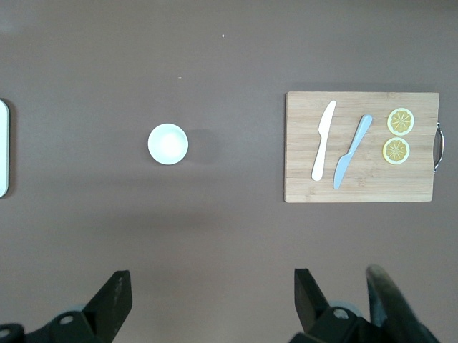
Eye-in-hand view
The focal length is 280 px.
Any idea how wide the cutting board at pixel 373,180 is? roughly 33 cm
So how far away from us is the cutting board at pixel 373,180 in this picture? roughly 60 cm
